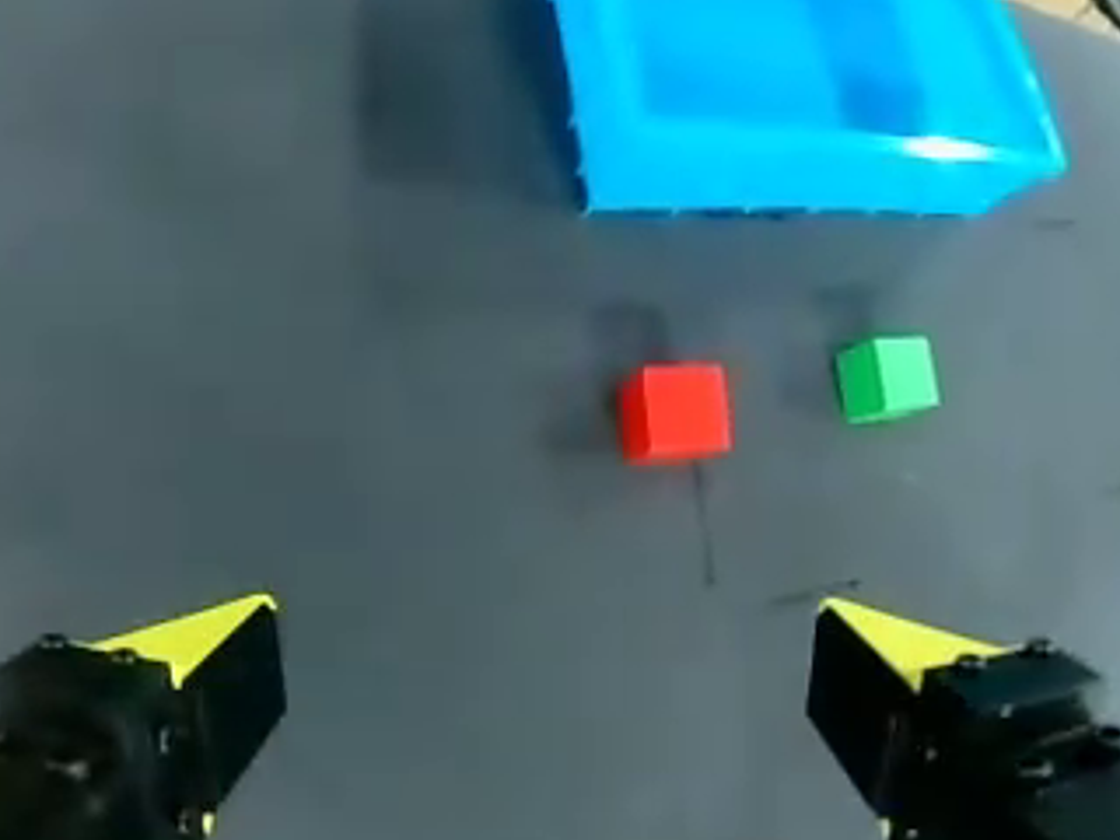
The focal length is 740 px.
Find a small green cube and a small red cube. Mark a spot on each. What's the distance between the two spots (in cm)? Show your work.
Small green cube: pixel (887, 379), depth ≈ 26.8 cm
Small red cube: pixel (670, 404), depth ≈ 24.9 cm
Offset across the image ≈ 9.2 cm
Depth offset = 26.8 - 24.9 = 1.9 cm
Straight-line distance = √(offset across the image² + depth offset²) = √(9.2² + 1.9²) = 9.4 cm
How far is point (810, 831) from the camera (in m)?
0.239
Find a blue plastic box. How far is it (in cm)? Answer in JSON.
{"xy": [785, 36], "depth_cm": 33.9}
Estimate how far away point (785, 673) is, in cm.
25.6
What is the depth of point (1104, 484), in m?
0.314
